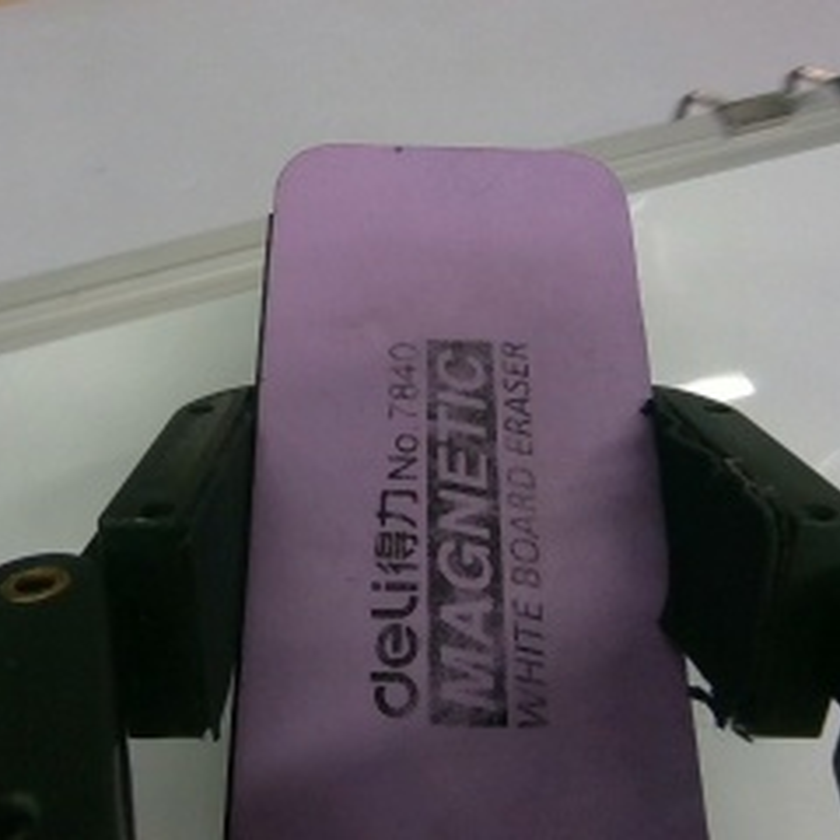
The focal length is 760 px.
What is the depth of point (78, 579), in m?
0.064
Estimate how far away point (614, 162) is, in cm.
18.0
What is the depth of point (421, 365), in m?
0.089
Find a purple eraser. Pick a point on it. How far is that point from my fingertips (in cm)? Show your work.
Where the fingertips would meet: pixel (442, 471), depth ≈ 11.4 cm
Purple eraser: pixel (463, 684), depth ≈ 7.5 cm
Ahead = object depth - fingertip depth = 7.5 - 11.4 = -3.9 cm
Right of the fingertips ≈ -0.1 cm
Down from the fingertips ≈ 1.9 cm
Straight-line distance = √(ahead² + right² + down²) = √((-3.9)² + (-0.1)² + 1.9²) = 4.3 cm
